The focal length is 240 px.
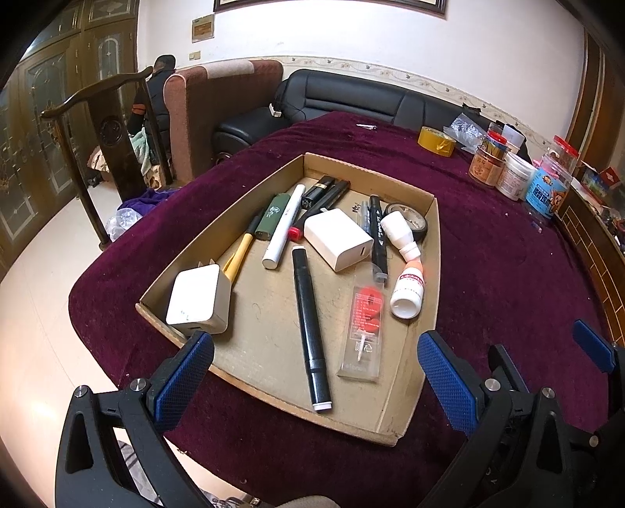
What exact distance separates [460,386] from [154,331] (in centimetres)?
21.0

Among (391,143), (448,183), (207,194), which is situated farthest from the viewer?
(391,143)

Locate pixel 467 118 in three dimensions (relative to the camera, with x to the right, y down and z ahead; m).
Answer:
(0.953, -0.907, 1.061)

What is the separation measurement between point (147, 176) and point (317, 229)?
1.594 metres

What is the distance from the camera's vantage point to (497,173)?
42.1 cm

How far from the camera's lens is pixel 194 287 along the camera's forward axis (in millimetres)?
169

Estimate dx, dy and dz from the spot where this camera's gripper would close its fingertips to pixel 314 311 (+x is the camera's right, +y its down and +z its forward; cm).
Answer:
(0.0, 0.3, 5.8)

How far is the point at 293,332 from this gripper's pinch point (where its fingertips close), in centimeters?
6.0

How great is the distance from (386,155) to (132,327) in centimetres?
51.6

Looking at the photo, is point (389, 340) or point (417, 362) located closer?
point (417, 362)

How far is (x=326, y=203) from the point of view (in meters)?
0.285

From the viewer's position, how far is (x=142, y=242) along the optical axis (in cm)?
22.5

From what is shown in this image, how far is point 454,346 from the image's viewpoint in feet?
0.611

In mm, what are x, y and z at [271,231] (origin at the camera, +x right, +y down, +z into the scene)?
(-44, -34, 247)

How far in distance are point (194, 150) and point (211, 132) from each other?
0.147m

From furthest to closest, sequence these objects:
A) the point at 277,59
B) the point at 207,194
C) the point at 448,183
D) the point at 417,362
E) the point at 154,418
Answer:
the point at 277,59 → the point at 448,183 → the point at 207,194 → the point at 417,362 → the point at 154,418

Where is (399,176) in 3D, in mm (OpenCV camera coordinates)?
(153, -158, 395)

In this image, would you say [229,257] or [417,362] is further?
[229,257]

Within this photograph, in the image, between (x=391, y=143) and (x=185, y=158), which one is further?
(x=185, y=158)

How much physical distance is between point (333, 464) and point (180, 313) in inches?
6.04

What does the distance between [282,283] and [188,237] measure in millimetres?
120

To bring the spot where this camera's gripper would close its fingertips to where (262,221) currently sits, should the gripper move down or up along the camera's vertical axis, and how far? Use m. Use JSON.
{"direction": "up", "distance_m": 0.081}

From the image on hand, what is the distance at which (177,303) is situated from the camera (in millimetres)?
163

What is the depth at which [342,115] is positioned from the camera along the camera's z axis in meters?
0.652

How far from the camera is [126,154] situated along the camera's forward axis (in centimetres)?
54.2

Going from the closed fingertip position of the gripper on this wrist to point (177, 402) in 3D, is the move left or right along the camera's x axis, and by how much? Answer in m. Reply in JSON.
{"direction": "left", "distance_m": 0.050}

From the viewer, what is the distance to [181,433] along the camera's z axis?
0.384 feet
